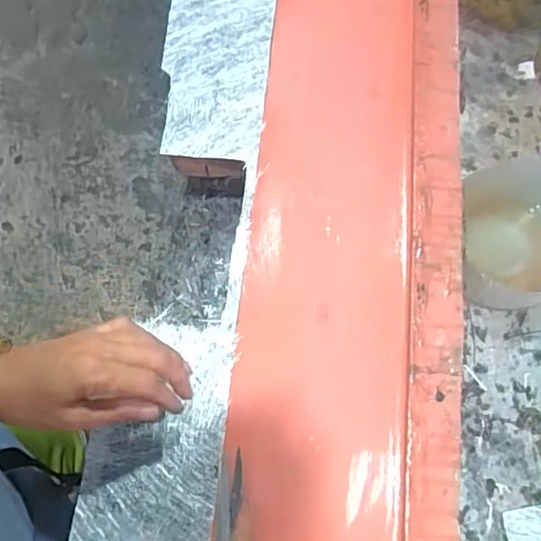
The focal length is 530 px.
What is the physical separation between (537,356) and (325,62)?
1.324 ft

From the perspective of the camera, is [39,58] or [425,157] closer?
[425,157]

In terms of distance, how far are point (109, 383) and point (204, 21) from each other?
41.2 cm

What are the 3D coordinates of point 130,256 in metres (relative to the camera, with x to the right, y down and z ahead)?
(-0.367, -0.034, 1.422)

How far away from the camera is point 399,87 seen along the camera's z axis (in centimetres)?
53.9

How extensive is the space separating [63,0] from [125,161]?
548 millimetres

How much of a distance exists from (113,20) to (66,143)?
45.0cm

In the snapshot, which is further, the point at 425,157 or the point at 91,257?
the point at 91,257

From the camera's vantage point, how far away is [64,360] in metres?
0.37

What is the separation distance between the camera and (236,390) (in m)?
0.46

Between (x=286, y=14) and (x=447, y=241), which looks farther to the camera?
(x=286, y=14)

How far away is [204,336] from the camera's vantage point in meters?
0.47

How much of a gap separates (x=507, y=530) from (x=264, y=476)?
27.6 cm

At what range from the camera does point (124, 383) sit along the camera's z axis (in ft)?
1.23

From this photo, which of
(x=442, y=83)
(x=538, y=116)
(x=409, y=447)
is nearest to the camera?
(x=409, y=447)

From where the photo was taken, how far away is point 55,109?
60.65 inches

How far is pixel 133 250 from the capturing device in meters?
1.42

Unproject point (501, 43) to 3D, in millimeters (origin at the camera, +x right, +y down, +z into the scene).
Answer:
(332, -324, 774)

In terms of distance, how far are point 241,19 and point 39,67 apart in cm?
121.2

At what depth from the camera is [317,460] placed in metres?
0.43

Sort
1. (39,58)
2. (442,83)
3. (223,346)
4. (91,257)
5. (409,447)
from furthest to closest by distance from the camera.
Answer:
(39,58) > (91,257) > (442,83) > (223,346) > (409,447)

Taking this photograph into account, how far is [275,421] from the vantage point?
44.8cm

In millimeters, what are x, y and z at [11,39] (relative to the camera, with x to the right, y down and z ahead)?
(-728, -648, 1577)
